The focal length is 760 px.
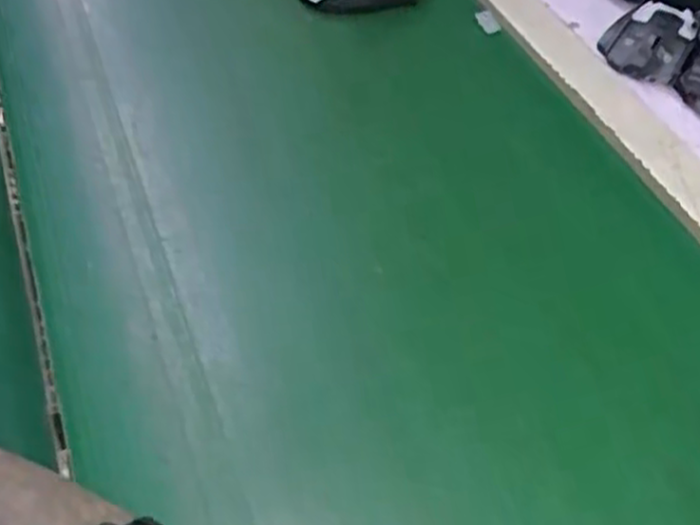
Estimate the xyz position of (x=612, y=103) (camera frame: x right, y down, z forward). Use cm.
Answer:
(20.6, -12.5, 59.3)

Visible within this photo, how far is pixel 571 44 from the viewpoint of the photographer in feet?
2.133

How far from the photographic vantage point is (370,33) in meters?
0.620

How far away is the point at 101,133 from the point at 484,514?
0.347m

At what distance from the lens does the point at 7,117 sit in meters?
0.538

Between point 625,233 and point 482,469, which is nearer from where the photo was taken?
point 482,469

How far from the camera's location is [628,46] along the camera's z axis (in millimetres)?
612

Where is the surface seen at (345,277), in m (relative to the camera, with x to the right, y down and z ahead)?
(-0.003, 0.009, 0.464)

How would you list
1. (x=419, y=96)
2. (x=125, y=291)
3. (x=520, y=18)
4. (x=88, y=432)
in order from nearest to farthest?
(x=88, y=432), (x=125, y=291), (x=419, y=96), (x=520, y=18)

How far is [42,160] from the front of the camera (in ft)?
1.662

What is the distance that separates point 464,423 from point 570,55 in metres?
0.367

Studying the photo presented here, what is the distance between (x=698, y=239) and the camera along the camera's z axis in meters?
0.499

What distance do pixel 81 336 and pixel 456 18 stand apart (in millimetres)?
410

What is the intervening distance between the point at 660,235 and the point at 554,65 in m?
0.200

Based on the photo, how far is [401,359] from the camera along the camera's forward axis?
43.5cm

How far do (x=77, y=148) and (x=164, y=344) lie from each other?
0.568 ft

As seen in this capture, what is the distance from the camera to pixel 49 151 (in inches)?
20.13

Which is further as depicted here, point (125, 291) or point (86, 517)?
point (125, 291)

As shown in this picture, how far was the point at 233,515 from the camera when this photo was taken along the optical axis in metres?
0.365

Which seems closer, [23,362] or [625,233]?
[23,362]

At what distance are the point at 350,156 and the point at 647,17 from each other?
29.9 cm

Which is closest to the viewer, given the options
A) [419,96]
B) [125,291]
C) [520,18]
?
[125,291]

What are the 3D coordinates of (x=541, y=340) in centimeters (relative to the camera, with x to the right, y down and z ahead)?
(11.2, 4.5, 44.0)
